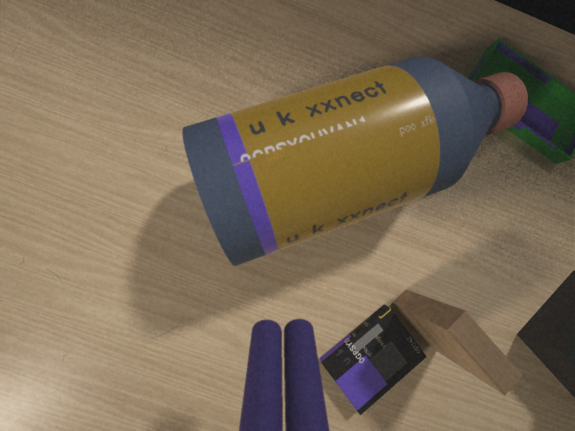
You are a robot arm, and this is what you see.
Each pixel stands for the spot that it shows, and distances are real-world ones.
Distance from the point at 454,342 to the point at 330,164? 9.8cm
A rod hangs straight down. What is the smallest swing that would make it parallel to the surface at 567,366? 0°
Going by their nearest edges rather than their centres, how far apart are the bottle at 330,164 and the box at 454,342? 5.2cm
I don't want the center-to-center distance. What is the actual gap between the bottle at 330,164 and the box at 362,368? 5.9cm
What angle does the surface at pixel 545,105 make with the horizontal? 0°
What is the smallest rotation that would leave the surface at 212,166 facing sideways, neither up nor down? 80°
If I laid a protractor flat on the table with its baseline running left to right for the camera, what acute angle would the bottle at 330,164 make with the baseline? 20°
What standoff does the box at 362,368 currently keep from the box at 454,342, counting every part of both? 0.5cm
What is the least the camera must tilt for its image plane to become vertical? 83°
